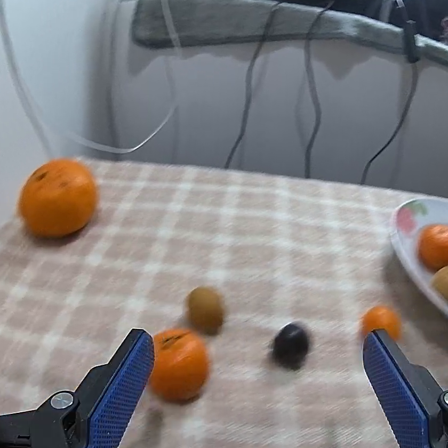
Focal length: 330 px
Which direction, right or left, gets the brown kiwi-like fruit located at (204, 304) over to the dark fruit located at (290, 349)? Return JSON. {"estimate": "right"}
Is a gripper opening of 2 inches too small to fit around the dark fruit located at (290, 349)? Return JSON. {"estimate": false}
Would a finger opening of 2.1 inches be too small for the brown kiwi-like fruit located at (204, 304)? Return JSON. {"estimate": false}
